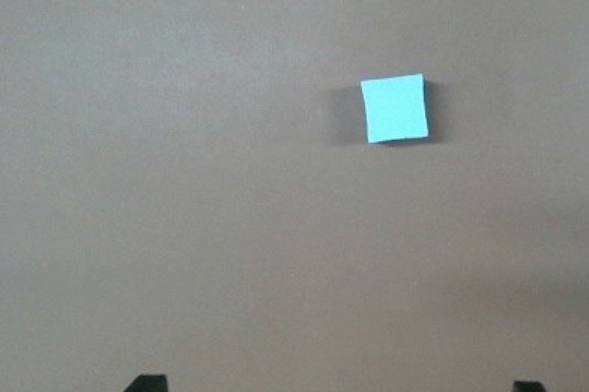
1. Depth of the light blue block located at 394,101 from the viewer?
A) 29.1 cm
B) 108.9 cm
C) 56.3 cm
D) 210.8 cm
C) 56.3 cm
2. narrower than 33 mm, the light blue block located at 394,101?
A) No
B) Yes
A) No
